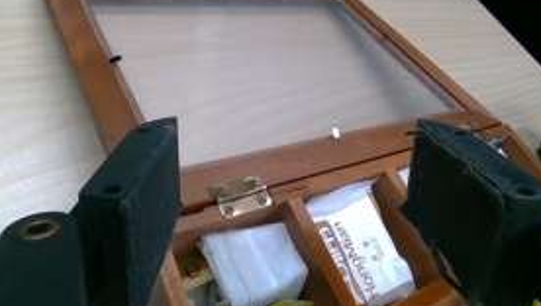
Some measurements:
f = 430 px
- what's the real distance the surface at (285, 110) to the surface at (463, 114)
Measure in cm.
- 12.1 cm
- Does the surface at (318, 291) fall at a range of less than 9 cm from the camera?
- No
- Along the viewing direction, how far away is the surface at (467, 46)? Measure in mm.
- 468 mm
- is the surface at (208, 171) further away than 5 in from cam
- Yes
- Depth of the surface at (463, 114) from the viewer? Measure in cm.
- 29.1 cm
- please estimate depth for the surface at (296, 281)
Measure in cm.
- 17.4 cm
